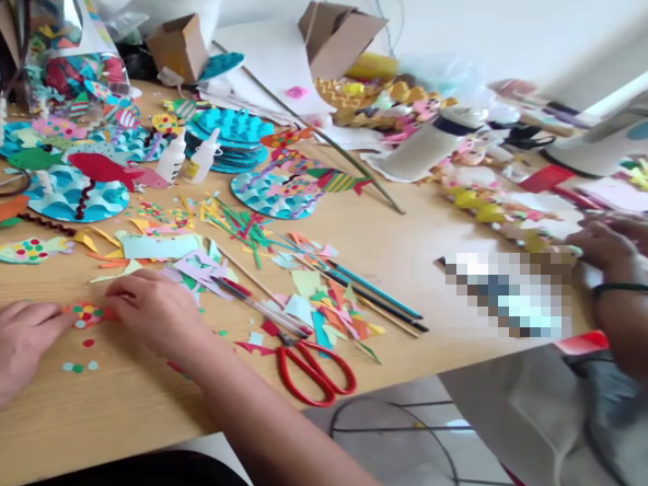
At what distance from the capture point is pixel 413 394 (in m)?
1.33

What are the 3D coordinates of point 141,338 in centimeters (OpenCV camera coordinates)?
(-13.9, 10.7, 25.1)

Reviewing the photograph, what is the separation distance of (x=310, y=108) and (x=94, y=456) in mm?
969

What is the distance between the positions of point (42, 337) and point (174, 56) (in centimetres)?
80.1

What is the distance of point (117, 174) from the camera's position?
0.33m

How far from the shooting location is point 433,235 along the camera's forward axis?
73.3 centimetres

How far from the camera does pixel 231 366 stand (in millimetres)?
261

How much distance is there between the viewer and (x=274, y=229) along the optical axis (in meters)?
0.52

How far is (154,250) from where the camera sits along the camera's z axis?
36.9 centimetres

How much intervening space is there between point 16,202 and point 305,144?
0.63 m

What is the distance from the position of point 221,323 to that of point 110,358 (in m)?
0.13

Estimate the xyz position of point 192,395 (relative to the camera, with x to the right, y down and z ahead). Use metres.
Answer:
(-0.104, 0.177, 0.279)

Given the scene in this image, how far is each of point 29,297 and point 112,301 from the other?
85mm

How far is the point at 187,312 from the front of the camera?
0.27 metres

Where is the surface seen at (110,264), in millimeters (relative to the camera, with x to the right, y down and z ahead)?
(-221, 31, 328)

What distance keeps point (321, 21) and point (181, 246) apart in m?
0.95

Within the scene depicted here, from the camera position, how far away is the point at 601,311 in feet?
2.45

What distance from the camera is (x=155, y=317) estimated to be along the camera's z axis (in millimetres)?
248
